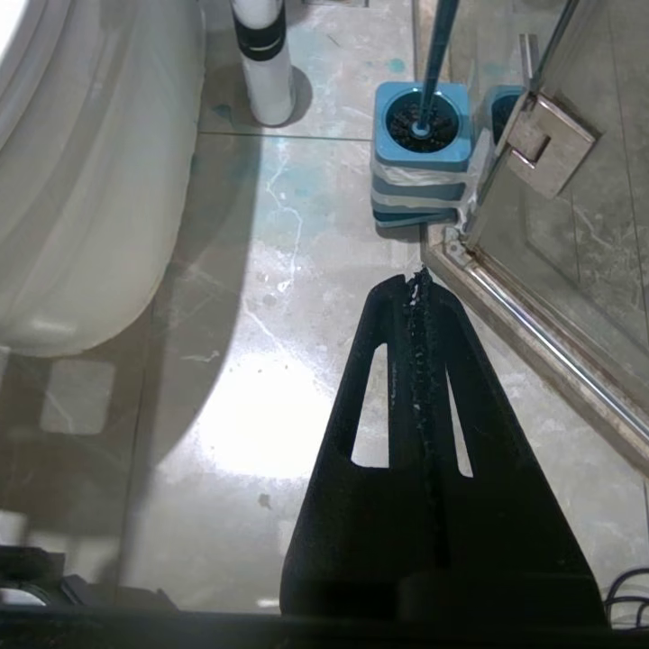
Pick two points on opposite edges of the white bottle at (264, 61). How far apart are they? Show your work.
Real size ≈ 5.4 cm
Edges: (242, 64), (289, 59)
Size in the image = √((289 − 242)² + (64 − 59)²) = 47 px
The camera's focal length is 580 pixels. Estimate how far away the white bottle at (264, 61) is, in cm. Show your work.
Distance = focal length × real size ÷ size in the image = 580 × 5.4 ÷ 47 = 66.6 cm
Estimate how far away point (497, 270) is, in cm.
65.0
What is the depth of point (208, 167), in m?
0.76
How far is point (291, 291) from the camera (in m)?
0.71
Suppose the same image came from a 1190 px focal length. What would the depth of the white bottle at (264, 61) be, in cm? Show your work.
Distance = focal length × real size ÷ size in the image = 1190 × 5.4 ÷ 47 = 136.7 cm
